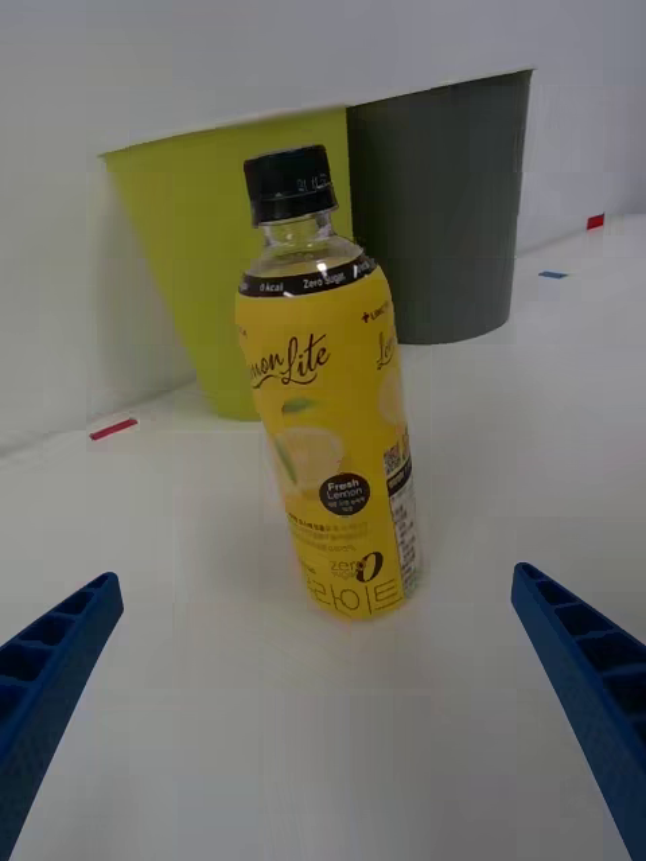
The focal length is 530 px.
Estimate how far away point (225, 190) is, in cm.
36.1
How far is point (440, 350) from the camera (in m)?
0.540
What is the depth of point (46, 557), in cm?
35.6
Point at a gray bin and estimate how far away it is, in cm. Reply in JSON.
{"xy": [439, 202], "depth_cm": 47.6}
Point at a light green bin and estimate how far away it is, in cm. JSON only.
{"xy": [224, 256], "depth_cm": 38.8}
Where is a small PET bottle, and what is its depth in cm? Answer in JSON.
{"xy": [331, 417], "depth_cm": 20.2}
